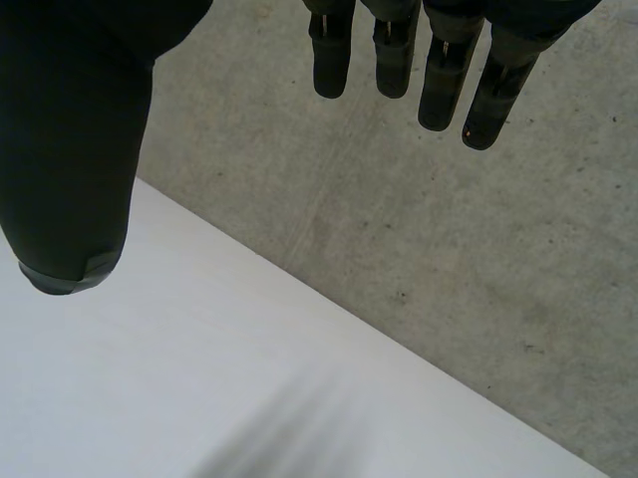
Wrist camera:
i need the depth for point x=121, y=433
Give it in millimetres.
284 millimeters
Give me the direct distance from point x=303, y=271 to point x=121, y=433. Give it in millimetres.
466 millimeters
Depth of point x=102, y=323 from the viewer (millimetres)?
381 millimeters
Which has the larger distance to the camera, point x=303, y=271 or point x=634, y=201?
point x=303, y=271
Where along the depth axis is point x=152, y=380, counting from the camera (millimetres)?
342 millimeters
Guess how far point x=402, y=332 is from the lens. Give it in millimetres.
665 millimeters
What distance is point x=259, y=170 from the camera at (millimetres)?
745 millimeters
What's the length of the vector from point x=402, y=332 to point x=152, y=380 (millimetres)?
435 millimeters
